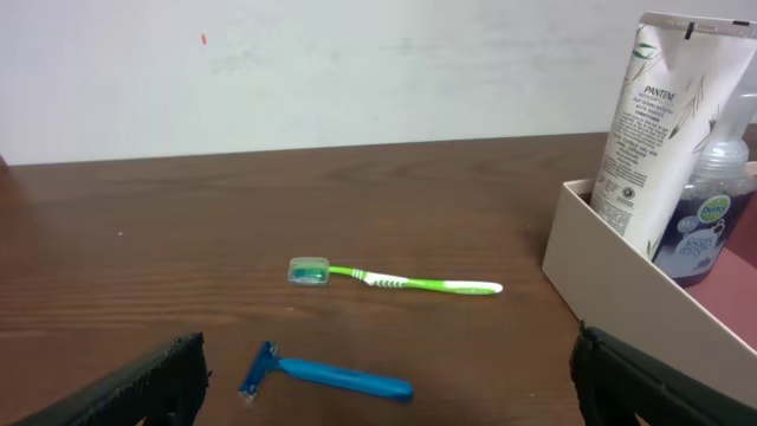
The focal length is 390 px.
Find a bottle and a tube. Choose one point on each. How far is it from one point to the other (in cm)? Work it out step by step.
Bottle: at (722, 185), depth ≈ 26.8 cm
Tube: at (692, 52), depth ≈ 21.1 cm
Gap across the image ≈ 9.7 cm
Depth gap = 26.8 - 21.1 = 5.7 cm
Total distance = sqrt(gap across the image^2 + depth gap^2) = sqrt(9.7^2 + 5.7^2) = 11.3 cm
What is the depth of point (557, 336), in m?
0.293
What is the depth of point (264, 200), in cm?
47.2
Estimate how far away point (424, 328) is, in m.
0.303
